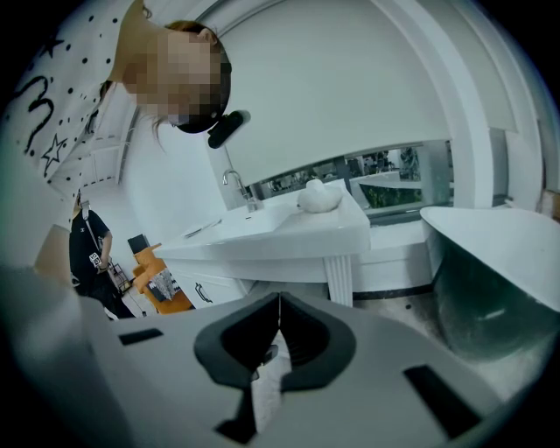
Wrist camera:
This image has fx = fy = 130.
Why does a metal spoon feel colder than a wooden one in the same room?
Metal conducts heat away from your hand faster than wood does.
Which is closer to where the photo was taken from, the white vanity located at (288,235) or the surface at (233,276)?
The white vanity located at (288,235).
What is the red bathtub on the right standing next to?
The tub is dark green and white, not red; it's by the window wall.
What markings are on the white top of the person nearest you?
Black stars and squiggles
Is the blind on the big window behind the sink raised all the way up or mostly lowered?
It is mostly lowered, with a gap left at the bottom.
